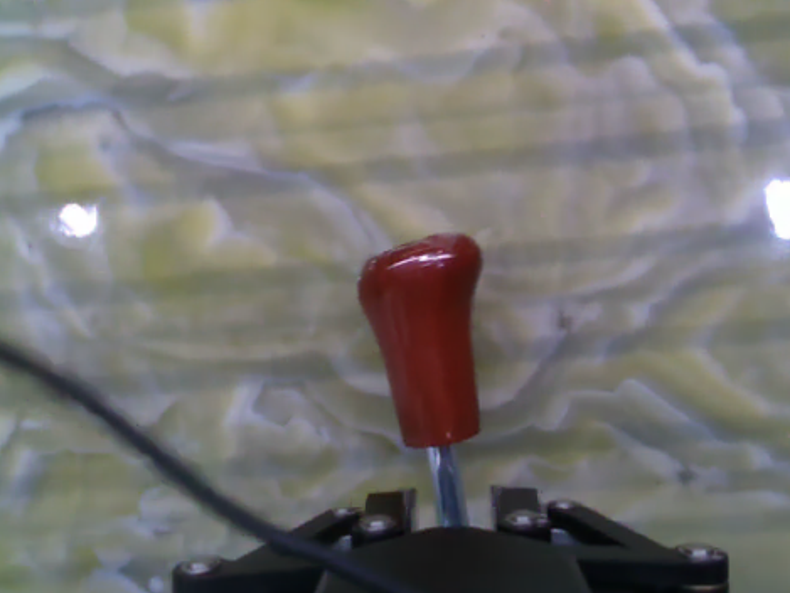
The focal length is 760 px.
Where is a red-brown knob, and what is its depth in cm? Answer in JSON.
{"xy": [420, 278], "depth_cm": 25.9}
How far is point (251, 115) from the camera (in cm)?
31.4
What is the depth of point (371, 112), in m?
0.313
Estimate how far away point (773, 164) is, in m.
0.309
